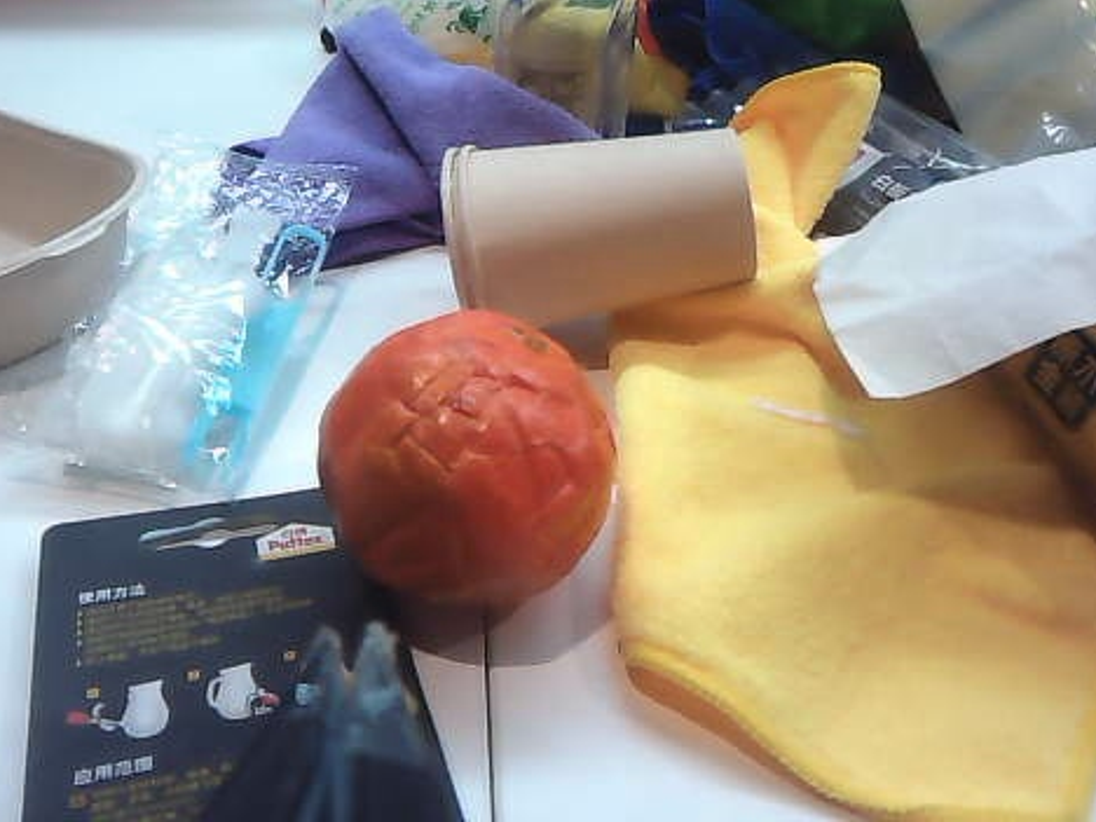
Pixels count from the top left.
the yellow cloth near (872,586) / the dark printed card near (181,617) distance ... 181 mm
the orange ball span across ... 71 mm
